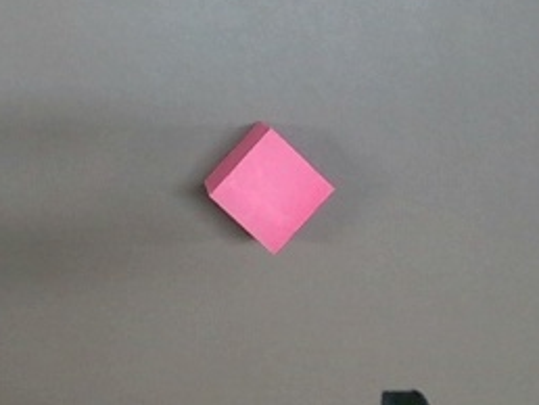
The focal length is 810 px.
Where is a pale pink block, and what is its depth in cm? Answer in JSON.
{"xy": [262, 184], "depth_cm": 52.5}
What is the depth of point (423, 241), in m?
0.59
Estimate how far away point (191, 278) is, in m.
0.58
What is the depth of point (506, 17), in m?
0.58
